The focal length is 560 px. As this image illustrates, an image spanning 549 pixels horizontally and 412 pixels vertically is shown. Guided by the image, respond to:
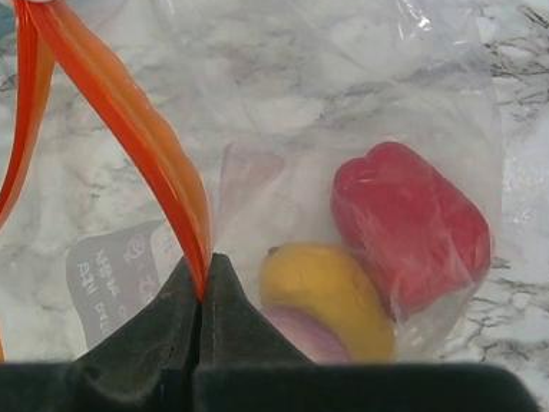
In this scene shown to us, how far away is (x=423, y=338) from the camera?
1.099 ft

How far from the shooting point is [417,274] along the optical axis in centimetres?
29.0

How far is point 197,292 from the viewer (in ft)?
0.378

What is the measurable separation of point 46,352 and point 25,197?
11.0 centimetres

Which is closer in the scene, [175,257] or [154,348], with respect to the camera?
[154,348]

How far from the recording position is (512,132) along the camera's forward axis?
0.346 meters

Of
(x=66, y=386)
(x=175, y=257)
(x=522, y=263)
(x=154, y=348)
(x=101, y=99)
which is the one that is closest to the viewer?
(x=66, y=386)

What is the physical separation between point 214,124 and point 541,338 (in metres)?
0.236

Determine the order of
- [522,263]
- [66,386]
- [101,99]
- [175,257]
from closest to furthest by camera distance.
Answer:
[66,386], [101,99], [522,263], [175,257]

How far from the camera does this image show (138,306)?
371 mm

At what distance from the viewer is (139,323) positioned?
0.096 m

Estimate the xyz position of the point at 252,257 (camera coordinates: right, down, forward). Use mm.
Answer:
(-14, 32, 358)

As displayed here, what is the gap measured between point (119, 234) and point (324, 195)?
0.141m

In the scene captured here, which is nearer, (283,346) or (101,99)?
(283,346)

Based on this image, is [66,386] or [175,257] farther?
[175,257]

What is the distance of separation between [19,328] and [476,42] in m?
0.358

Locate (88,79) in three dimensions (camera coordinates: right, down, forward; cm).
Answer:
(-3.9, -2.6, 11.4)

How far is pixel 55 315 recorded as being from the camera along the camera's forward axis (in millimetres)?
383

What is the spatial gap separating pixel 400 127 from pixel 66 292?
0.816ft

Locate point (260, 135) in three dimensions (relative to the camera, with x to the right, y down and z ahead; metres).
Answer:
(-0.010, -0.046, 0.365)

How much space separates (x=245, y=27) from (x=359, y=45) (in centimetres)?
7.5

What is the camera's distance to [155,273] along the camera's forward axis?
369 millimetres

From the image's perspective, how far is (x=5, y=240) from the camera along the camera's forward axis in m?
0.390
